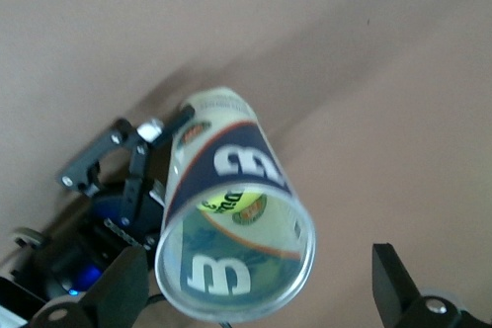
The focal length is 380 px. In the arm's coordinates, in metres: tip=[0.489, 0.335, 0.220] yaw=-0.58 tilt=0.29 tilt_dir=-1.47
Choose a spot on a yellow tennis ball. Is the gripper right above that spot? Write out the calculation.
Yellow tennis ball: at (232, 206)
Spot straight below the gripper: (229, 99)
Offset right in the picture: about -0.009 m
Offset up in the picture: about -0.019 m
Picture right, in the arm's axes = (cos(yaw), sin(yaw)) = (cos(-0.58), sin(-0.58)) = (0.836, -0.548)
Picture up, in the arm's axes = (-sin(yaw), cos(yaw)) = (0.548, 0.836)
Move = offset right * picture right + offset up * picture up = -0.009 * (0.836, -0.548) + (-0.019) * (0.548, 0.836) = (-0.018, -0.011) m
Target = tip + move = (0.489, 0.335) + (-0.018, -0.011) = (0.471, 0.324) m
Distance to move = sqrt((-0.018)^2 + (-0.011)^2) = 0.021 m
Lined up (within 0.02 m)? 0.021 >= 0.02, so no
